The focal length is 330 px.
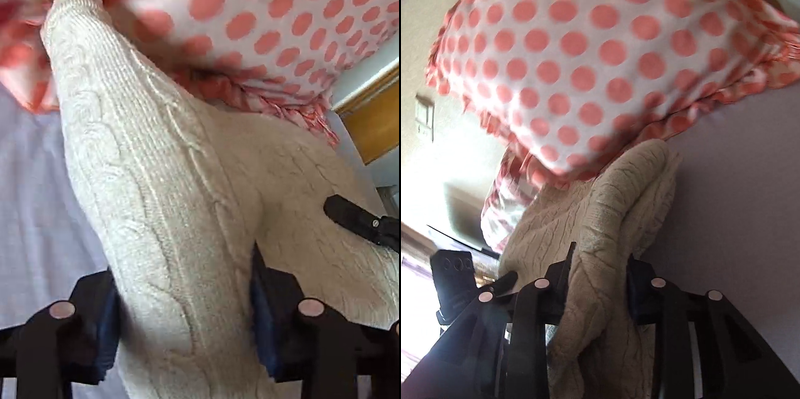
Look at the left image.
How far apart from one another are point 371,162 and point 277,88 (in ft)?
5.121

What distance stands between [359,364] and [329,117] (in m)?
0.632

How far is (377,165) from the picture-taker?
5.653 feet

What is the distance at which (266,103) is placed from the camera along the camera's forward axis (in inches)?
15.47

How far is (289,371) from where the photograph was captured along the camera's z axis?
74 mm

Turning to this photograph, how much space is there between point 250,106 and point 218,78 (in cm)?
7.8

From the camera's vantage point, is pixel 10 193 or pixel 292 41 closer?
pixel 10 193

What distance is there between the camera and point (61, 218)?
167mm

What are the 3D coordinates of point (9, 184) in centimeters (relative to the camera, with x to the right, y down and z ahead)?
(-9.9, -0.6, 15.2)

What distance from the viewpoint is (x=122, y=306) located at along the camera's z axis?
0.319ft

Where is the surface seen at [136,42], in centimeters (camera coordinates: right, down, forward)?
(-4.5, -11.4, 21.8)

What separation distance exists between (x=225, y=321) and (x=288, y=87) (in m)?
0.327

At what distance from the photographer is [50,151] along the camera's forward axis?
178 mm

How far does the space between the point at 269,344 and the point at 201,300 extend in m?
0.026

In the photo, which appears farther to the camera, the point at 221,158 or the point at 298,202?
the point at 298,202

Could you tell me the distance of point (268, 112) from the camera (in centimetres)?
39.3

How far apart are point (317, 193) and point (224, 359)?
4.06 inches

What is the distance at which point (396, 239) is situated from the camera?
0.525ft

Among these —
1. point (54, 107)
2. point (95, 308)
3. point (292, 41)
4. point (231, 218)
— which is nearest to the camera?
point (95, 308)

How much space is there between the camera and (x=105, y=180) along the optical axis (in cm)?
10.6

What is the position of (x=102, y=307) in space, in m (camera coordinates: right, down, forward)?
(-0.027, 0.031, 0.087)

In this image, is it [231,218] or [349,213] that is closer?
[231,218]

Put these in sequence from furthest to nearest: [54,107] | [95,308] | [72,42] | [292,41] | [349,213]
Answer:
[292,41], [54,107], [349,213], [72,42], [95,308]
